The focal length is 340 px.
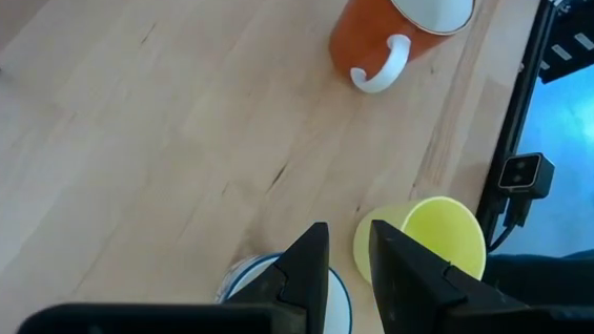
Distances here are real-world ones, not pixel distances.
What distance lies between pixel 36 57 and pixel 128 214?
14.7cm

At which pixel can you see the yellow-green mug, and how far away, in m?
(431,231), 0.303 m

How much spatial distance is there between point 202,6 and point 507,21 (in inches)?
16.30

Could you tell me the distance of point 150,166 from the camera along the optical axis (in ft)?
0.959

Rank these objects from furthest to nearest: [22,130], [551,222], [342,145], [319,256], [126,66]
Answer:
[551,222] > [342,145] > [126,66] > [22,130] > [319,256]

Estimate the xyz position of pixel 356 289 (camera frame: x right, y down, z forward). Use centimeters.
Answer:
(5.9, 12.1, 33.0)

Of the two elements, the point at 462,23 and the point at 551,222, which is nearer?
the point at 462,23

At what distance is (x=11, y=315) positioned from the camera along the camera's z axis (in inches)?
9.63

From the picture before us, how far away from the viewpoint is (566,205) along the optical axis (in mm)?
1612

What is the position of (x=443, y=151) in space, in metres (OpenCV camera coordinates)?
(0.172, -0.018, 0.394)

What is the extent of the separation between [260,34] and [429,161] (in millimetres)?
231

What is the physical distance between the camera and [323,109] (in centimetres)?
35.4

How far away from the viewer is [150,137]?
11.68 inches

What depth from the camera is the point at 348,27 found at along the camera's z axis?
12.50 inches

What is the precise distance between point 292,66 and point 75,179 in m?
0.219

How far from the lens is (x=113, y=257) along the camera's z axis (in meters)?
0.271

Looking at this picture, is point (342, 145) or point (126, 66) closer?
point (126, 66)

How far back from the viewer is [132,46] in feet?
1.003
